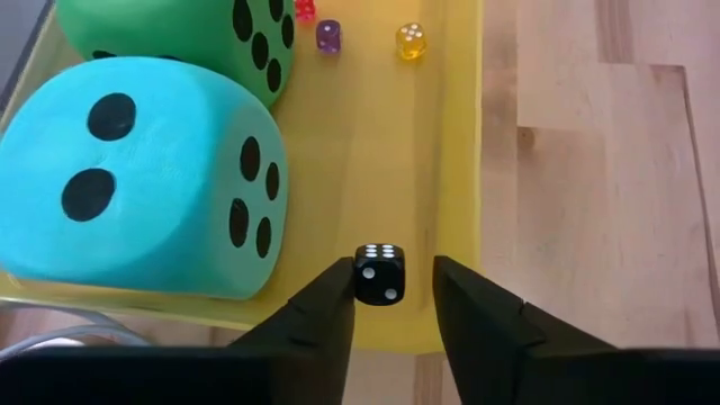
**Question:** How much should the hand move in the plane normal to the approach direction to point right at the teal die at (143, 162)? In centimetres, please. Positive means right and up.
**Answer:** [-7.6, 3.0]

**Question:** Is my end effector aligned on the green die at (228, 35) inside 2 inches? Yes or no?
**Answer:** No

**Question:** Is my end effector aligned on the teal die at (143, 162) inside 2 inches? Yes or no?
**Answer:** No

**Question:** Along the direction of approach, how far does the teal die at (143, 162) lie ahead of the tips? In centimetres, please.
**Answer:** 1.0

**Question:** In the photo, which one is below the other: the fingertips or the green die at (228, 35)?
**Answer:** The fingertips

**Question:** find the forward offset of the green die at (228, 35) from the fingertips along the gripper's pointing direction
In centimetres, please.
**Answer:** 6.4

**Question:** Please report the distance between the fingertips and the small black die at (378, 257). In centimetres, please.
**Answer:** 1.2

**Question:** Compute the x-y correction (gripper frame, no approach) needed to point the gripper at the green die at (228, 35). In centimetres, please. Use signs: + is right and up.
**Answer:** [-6.4, 7.0]

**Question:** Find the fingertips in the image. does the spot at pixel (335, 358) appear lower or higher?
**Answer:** Lower

